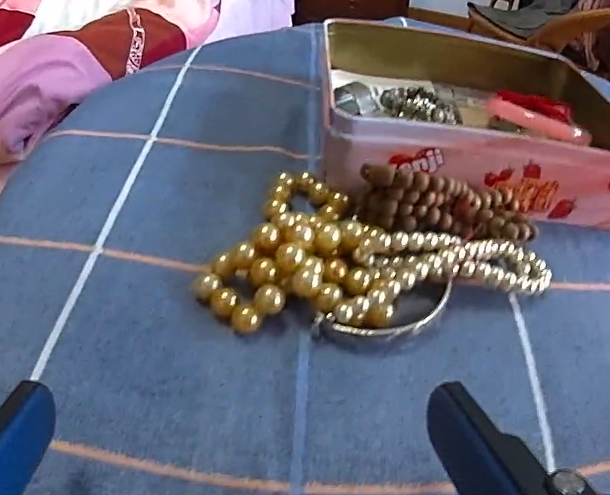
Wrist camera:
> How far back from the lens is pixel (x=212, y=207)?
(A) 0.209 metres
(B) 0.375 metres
A
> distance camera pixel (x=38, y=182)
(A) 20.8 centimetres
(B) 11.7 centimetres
A
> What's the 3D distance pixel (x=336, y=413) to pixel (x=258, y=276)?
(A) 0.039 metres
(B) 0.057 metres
B
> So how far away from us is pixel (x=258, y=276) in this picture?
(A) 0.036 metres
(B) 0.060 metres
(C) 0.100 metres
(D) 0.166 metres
D
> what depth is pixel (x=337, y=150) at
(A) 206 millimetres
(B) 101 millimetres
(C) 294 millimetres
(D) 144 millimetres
A
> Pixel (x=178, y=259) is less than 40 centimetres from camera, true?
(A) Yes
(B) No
A
